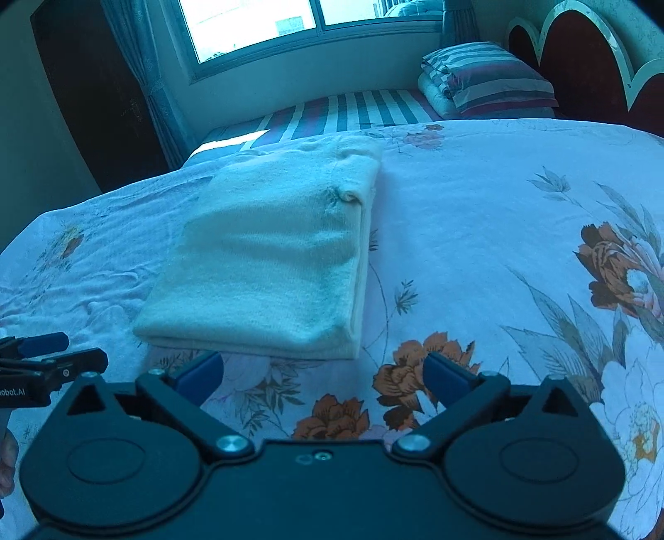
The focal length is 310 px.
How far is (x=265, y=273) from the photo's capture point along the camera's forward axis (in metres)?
0.231

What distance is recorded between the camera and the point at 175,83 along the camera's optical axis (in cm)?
156.1

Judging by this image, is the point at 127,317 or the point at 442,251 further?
the point at 127,317

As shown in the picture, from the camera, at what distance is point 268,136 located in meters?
1.412

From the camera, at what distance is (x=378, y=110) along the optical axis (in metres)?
1.364

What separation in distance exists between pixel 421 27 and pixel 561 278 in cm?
195.1

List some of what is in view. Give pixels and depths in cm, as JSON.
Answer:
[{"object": "dark wardrobe", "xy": [95, 95], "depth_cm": 151.1}]

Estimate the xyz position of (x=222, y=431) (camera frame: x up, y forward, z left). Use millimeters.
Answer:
(-34, 63, 24)

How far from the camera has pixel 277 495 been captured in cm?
4.4

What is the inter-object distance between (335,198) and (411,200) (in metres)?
0.094

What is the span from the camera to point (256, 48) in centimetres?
148.0

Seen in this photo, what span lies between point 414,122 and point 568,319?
1.254 m

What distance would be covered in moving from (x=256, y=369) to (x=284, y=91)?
1.952m

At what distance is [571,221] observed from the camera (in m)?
0.225

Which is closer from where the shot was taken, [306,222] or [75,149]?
[306,222]

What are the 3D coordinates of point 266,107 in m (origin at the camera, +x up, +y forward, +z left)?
(1.136, 1.745, 0.382)

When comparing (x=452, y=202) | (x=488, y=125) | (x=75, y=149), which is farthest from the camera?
(x=75, y=149)

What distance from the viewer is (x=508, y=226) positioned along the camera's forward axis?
240mm
